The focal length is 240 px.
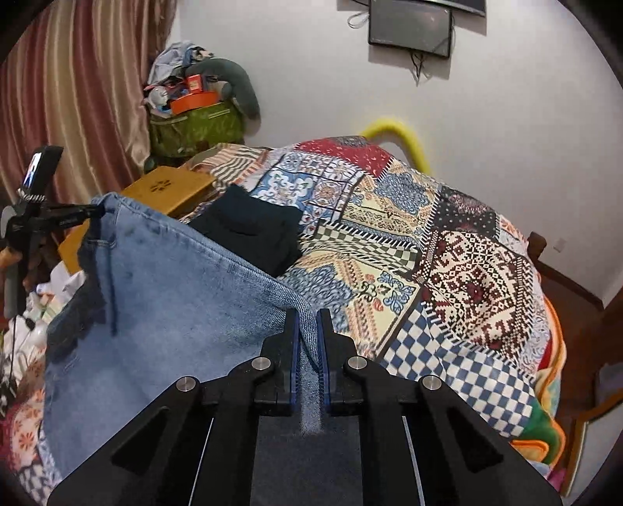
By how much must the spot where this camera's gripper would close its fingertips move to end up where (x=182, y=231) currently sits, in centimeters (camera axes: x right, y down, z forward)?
(-9.3, -5.7, 3.5)

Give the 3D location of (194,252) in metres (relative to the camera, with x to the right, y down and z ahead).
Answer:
(-0.077, -0.005, 0.154)

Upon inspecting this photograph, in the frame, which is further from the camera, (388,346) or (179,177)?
(179,177)

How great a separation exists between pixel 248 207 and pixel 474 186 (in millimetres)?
1211

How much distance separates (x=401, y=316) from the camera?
0.263m

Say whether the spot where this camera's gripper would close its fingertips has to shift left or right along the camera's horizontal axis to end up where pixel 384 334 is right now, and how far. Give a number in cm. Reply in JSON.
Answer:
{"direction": "right", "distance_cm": 8.7}

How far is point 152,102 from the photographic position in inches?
44.19

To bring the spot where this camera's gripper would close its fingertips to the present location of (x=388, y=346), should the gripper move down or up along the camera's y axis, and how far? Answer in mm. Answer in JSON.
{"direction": "down", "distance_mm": 60}

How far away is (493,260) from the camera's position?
30.4cm

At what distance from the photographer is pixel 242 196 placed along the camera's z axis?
47.3 centimetres

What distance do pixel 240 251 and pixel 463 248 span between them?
1.214ft

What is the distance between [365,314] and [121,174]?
5.473ft

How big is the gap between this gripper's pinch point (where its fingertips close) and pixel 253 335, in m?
0.036

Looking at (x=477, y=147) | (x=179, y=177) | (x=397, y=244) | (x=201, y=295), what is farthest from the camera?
(x=477, y=147)

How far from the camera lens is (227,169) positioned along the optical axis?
2.562ft

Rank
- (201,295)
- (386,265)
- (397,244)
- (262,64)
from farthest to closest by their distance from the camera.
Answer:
(262,64), (397,244), (386,265), (201,295)

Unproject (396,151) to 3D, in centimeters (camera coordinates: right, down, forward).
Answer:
(49.2, -57.5, 113.0)

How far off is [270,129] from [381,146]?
72.4 centimetres

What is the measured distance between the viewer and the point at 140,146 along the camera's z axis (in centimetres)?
122.1

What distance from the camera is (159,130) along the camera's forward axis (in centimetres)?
120.8

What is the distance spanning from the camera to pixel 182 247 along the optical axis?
158 mm

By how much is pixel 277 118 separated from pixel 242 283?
4.888ft

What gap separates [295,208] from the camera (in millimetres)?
459

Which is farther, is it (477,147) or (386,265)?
(477,147)

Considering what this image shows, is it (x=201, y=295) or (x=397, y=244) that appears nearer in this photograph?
(x=201, y=295)

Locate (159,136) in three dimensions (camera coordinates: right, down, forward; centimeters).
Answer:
(-98.6, -83.0, 125.3)

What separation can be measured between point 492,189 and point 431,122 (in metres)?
0.491
